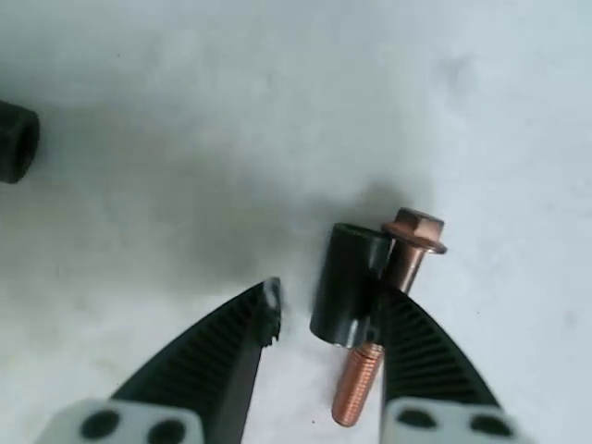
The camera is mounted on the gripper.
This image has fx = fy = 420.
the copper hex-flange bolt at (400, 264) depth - 5.7 in
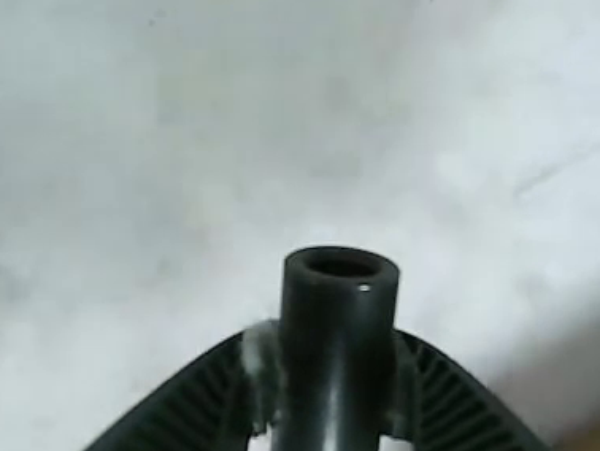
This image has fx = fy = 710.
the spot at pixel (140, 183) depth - 6.4 in
